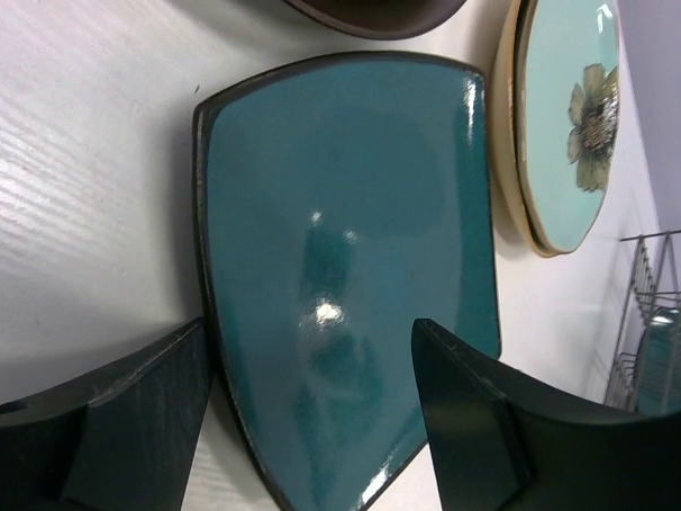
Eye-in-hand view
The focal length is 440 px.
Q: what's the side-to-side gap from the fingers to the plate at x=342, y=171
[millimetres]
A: right: 10
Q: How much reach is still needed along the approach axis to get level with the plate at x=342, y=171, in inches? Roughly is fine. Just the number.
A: 2
